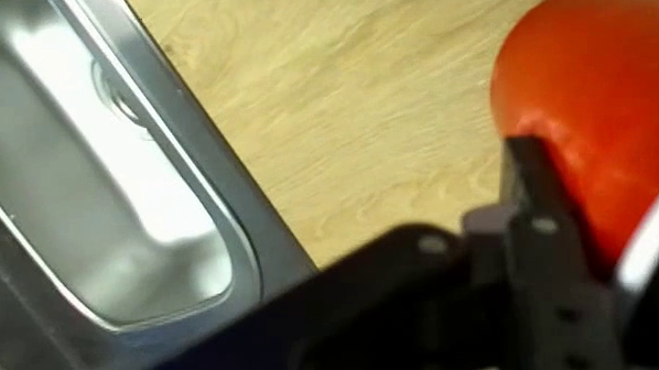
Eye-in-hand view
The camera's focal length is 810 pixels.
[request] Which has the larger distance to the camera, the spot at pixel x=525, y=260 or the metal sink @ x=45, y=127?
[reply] The metal sink @ x=45, y=127.
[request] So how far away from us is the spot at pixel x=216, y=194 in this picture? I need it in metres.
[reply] 0.649 metres.
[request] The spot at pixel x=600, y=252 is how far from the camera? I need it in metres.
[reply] 0.125 metres.
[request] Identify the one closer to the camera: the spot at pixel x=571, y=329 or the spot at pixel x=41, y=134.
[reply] The spot at pixel x=571, y=329.
